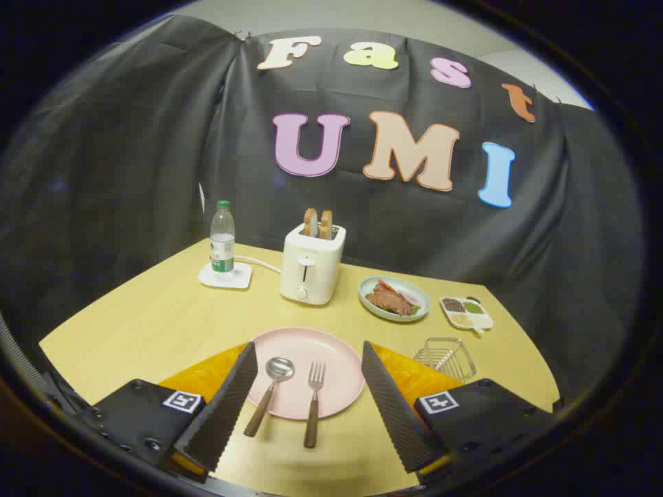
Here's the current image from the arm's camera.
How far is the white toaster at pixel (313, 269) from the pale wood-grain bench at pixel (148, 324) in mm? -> 381 mm
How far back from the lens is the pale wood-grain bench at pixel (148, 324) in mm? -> 317 mm
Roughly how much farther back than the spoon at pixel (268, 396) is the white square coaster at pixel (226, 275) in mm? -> 296 mm
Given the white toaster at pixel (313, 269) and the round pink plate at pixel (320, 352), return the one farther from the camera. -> The white toaster
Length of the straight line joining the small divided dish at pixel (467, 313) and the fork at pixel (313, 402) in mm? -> 499 mm
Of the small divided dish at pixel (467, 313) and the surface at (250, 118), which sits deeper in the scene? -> The surface at (250, 118)
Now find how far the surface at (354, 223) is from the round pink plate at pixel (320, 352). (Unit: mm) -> 611 mm
